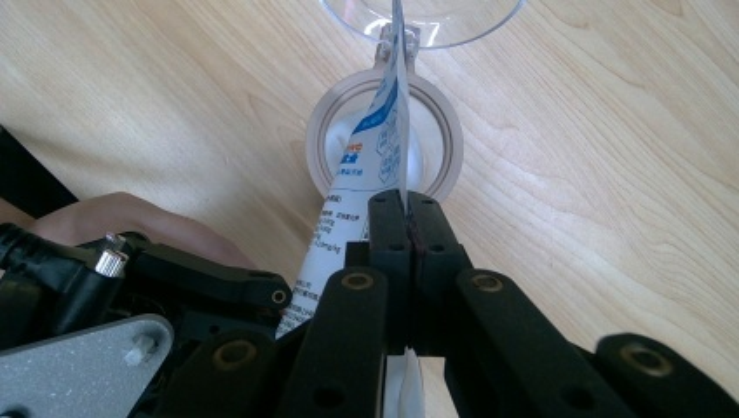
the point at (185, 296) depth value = 12.9 cm
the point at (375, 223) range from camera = 9.4 cm
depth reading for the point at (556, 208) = 28.9 cm
